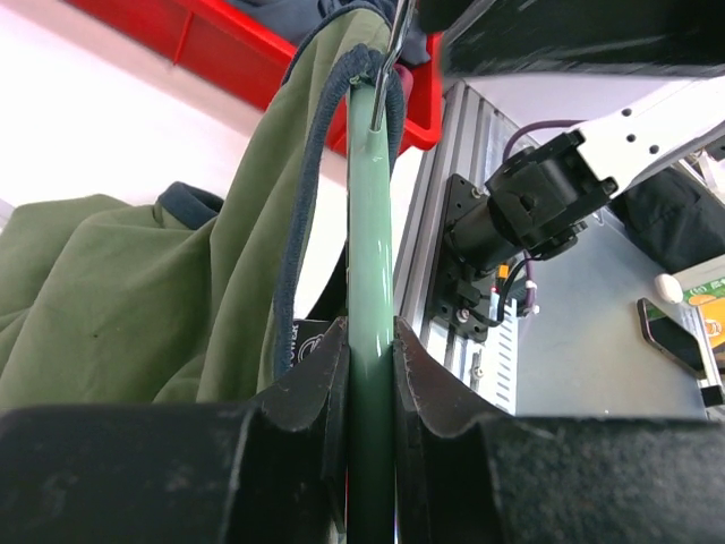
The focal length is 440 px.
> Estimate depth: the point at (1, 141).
26.3 centimeters
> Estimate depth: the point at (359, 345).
11.1 centimeters
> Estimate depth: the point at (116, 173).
29.4 centimeters
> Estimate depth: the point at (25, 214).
22.6 centimeters
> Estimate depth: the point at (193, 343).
23.5 centimeters
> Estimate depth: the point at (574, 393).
47.4 centimeters
